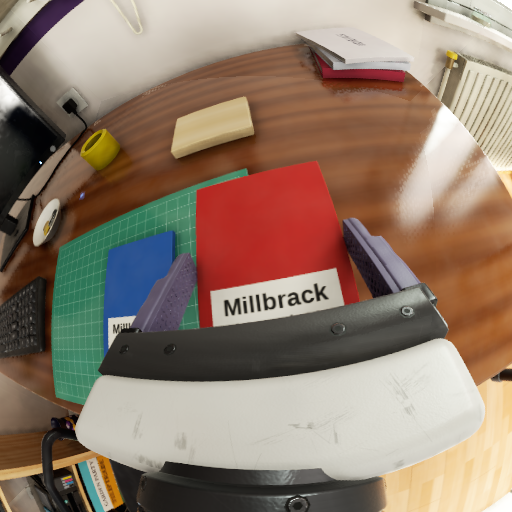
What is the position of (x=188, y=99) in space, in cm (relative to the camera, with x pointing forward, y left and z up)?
(37.1, 13.5, 31.3)

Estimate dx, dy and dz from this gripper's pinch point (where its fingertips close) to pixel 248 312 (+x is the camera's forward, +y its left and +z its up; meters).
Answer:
(-0.011, 0.012, -0.041)

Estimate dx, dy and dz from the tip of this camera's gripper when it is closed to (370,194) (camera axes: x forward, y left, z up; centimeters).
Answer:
(6.2, -11.4, 6.0)

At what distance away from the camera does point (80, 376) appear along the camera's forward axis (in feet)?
0.695

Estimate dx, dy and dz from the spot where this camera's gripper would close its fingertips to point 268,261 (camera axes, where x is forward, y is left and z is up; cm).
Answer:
(-0.2, -0.1, -0.9)

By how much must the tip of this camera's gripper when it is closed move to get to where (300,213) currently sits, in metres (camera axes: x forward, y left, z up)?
(0.005, -0.024, 0.025)

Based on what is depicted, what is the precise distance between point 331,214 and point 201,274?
0.100 metres

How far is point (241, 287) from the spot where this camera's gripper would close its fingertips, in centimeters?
3.1

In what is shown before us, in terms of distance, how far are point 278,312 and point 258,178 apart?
105mm

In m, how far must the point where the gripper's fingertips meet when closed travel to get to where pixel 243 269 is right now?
0.021

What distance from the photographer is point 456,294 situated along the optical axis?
0.159 meters

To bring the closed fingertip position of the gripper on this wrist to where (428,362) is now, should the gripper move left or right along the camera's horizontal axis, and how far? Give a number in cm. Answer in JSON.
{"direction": "right", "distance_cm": 3.2}

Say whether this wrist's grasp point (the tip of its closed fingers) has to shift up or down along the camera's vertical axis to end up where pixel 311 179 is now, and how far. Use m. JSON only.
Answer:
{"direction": "up", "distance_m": 0.054}

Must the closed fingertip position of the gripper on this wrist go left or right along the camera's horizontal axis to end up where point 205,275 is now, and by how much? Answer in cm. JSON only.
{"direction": "left", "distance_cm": 4.2}

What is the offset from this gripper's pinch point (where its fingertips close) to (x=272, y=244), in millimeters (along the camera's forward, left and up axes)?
(2, -4, 3)

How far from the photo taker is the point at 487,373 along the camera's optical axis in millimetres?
120

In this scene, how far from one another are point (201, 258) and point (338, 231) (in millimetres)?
98

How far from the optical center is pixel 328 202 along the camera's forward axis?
15.5 cm

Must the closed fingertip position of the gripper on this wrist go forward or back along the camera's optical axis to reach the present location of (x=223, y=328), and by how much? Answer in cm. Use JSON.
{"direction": "back", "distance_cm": 8.5}

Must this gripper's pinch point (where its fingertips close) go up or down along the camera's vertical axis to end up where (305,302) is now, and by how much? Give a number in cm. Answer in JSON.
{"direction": "down", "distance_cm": 3.3}
